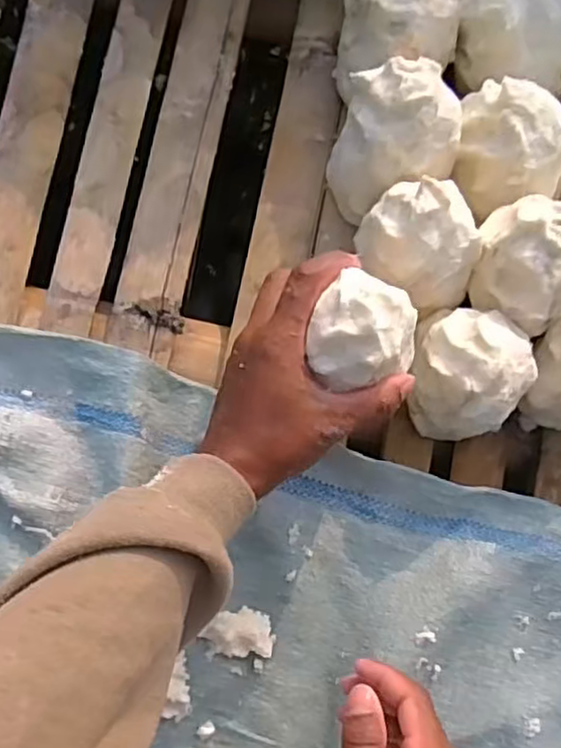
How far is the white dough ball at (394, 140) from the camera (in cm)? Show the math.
Opposite edges: (359, 73), (359, 224)
Physical span ≈ 11.0 cm
Span in pixels = 224 - 73 = 151 px
Focal length ≈ 680 px
Distance = focal length × physical span / span in pixels = 680 × 11.0 / 151 = 49.5 cm
